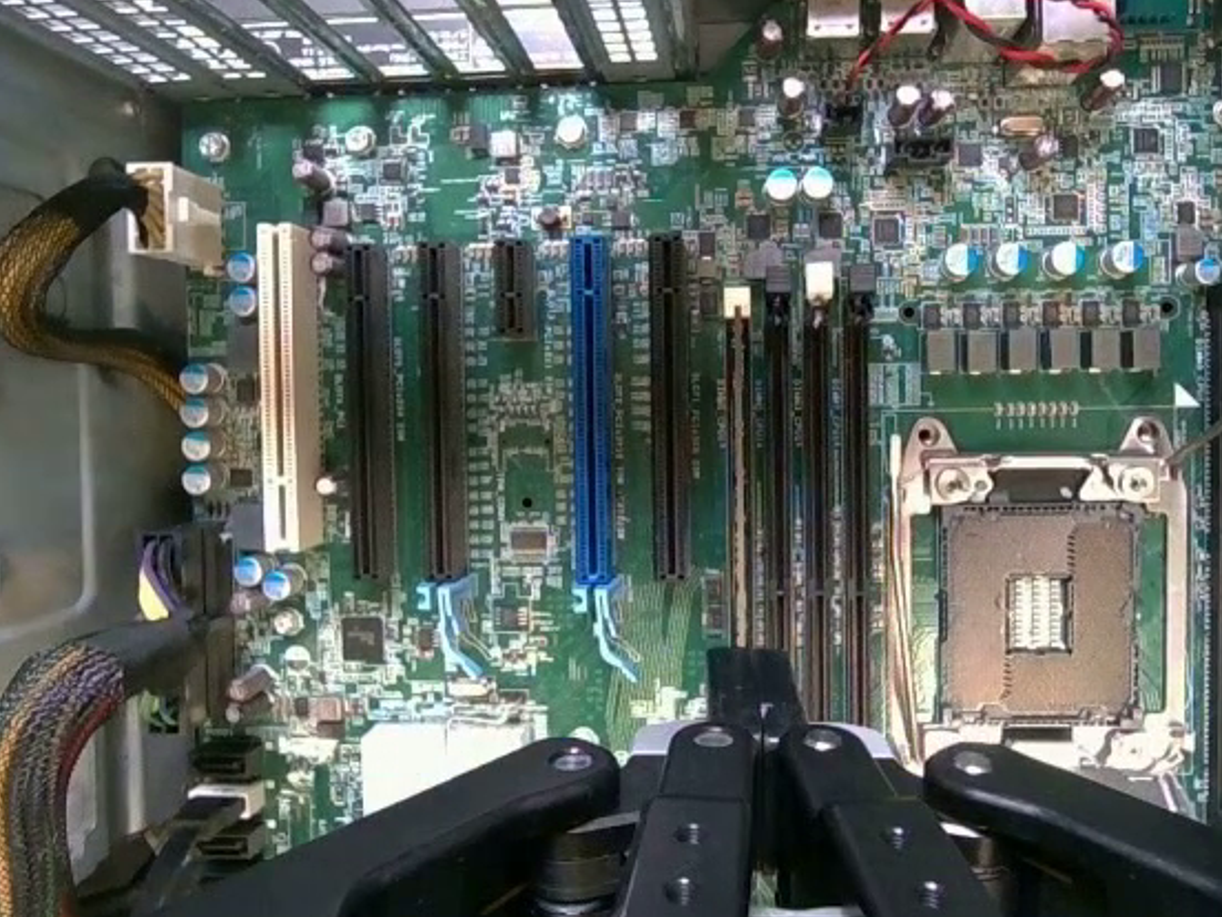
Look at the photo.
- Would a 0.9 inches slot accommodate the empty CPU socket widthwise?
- No
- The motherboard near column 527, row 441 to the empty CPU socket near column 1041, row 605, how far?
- 5.6 inches
